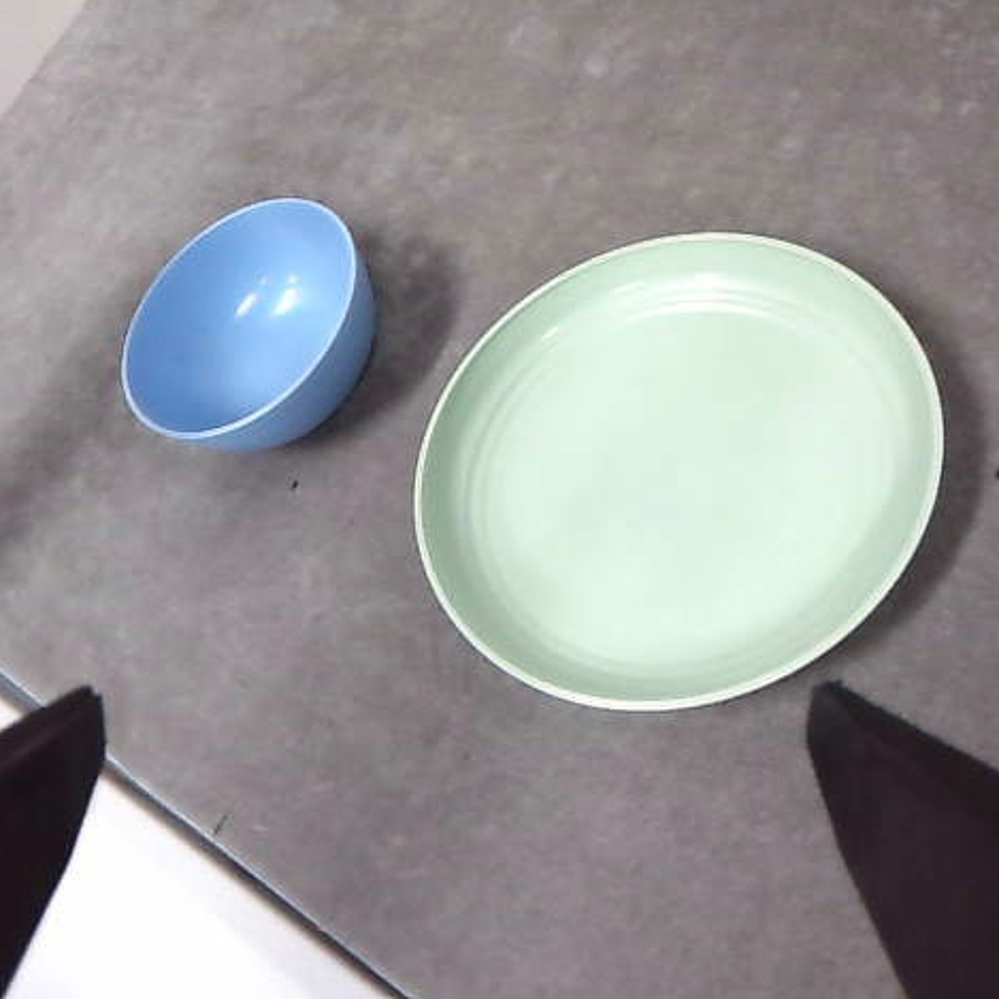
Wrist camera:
**Question:** How much approach distance remains between the fingertips and the green plate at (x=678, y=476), in centimeters? Roughly is fine. Just the number.
**Answer:** 25

**Question:** From the fingertips, how far forward (along the gripper axis) is the blue bowl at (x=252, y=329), in centimeters? Roughly is fine. Just the number.
**Answer:** 41

**Question:** If you want to line up with the green plate, is it a left or a right move?
**Answer:** right

